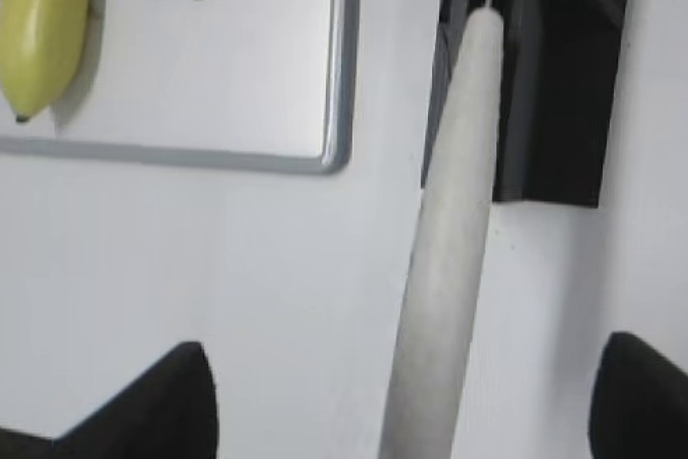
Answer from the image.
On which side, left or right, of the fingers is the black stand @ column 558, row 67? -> right
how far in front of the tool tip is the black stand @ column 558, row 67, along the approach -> about 18.8cm
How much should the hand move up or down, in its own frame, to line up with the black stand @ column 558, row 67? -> up by 2.4cm
